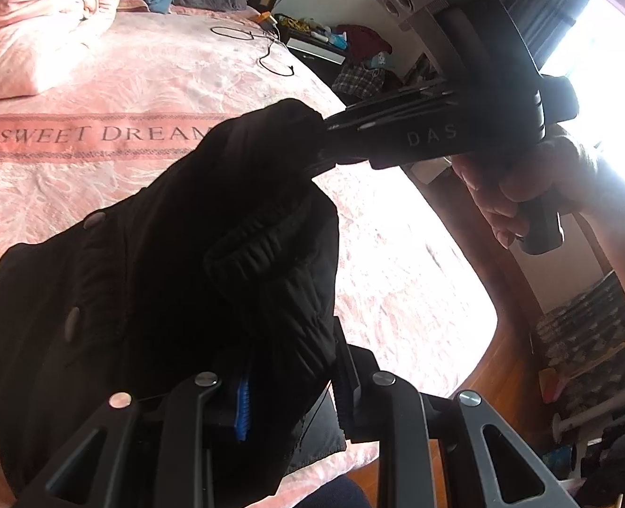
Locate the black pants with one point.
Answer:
(162, 250)

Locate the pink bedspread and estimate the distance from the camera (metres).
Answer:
[59,193], 0.262 metres

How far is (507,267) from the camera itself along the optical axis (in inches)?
74.76

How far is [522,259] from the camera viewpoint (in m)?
1.835

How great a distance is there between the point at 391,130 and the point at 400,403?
0.103 meters

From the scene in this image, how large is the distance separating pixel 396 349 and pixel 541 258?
2.115 meters

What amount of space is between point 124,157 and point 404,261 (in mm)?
505

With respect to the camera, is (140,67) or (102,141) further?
(140,67)

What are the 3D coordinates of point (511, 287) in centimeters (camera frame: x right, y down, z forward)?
(157.0, 26.6, 186.8)

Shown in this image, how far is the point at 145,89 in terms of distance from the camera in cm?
46.0

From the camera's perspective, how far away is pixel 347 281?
0.418 meters

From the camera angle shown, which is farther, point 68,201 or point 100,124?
point 100,124

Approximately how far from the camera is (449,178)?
7.201ft

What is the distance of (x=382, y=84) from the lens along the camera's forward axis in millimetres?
2252

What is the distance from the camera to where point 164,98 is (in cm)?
46.7

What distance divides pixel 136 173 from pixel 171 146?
0.087m

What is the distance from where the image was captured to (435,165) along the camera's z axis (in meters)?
1.956

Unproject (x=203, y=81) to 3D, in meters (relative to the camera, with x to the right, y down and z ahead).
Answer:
(-0.256, -0.416, 0.567)

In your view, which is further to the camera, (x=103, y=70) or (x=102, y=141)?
(x=103, y=70)
